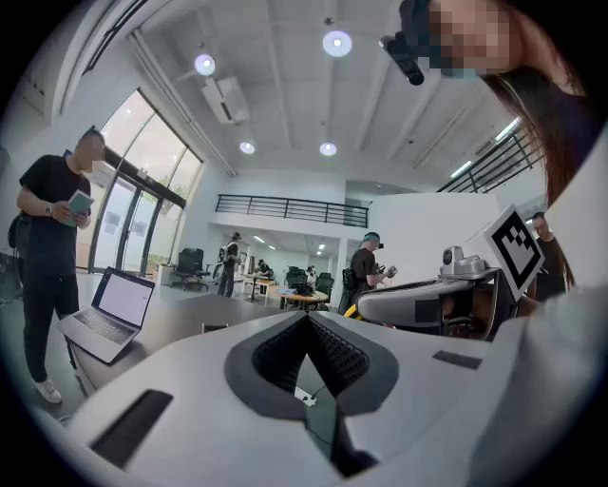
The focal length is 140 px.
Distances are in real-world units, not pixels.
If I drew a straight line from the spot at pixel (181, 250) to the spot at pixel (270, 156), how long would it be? 15.2 ft.
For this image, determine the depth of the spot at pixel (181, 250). 11.6 ft.
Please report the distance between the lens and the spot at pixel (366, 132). 12.5 ft.
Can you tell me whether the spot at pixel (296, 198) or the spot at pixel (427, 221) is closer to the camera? The spot at pixel (427, 221).
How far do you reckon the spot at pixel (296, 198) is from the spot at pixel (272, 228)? 4.6 ft.
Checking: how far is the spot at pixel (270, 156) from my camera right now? 16.9 ft.
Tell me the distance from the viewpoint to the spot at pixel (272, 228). 15.6 ft.
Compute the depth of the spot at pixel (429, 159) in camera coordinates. 12.3 ft.
